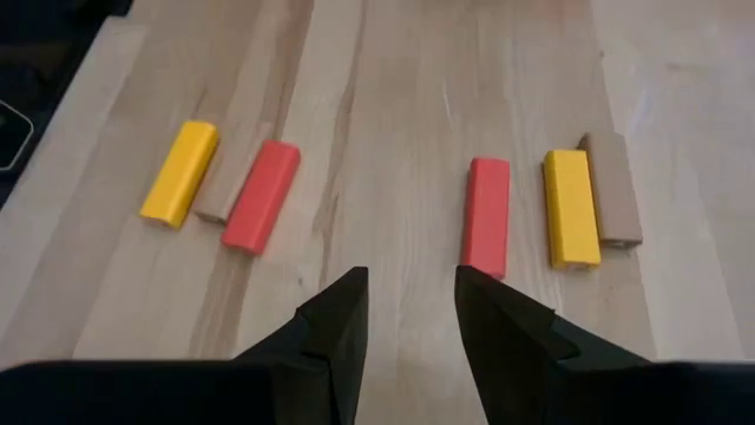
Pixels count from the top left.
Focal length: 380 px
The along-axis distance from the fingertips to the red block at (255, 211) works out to 4.9 inches.
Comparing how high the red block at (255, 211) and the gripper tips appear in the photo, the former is higher.
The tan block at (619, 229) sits 8.7 inches from the camera.
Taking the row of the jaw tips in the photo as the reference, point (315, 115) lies above it.
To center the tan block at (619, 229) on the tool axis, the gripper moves 5.1 inches right and 1.2 inches down.
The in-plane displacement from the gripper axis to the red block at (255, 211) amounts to 3.4 inches left and 1.0 inches down.
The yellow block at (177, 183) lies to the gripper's left.
